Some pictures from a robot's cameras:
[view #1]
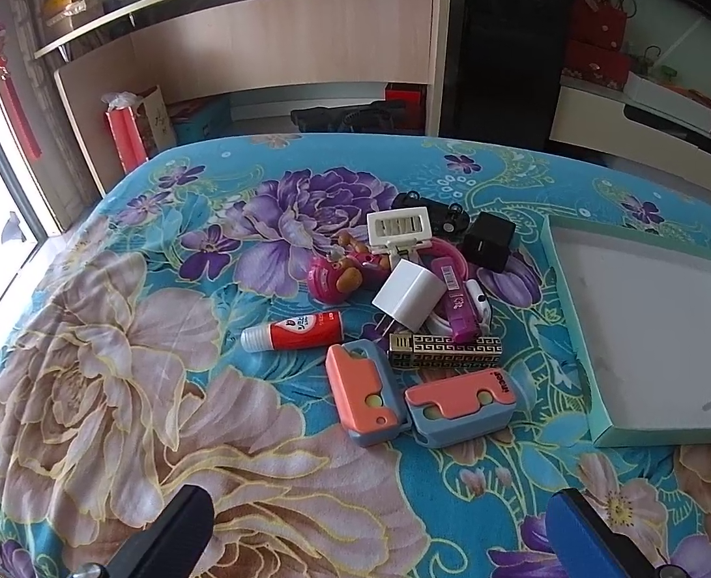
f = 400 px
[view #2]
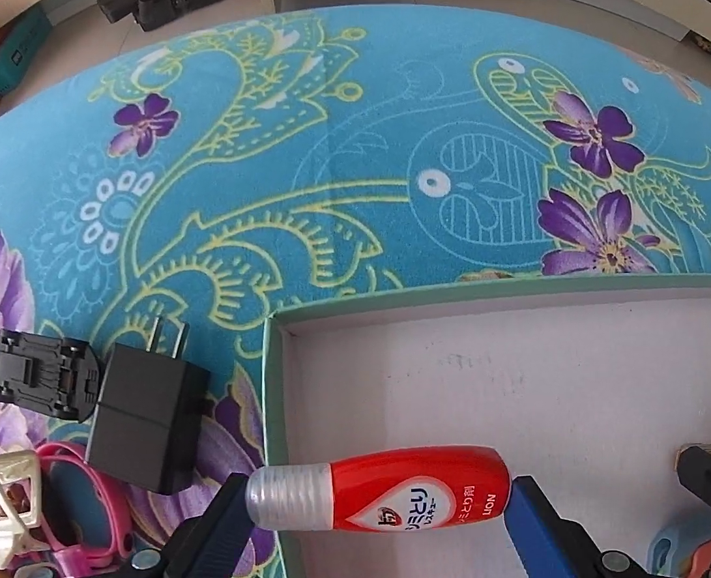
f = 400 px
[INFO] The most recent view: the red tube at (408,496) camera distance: 9 cm
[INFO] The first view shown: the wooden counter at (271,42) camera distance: 132 cm
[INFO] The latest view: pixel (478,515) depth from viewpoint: 9 cm
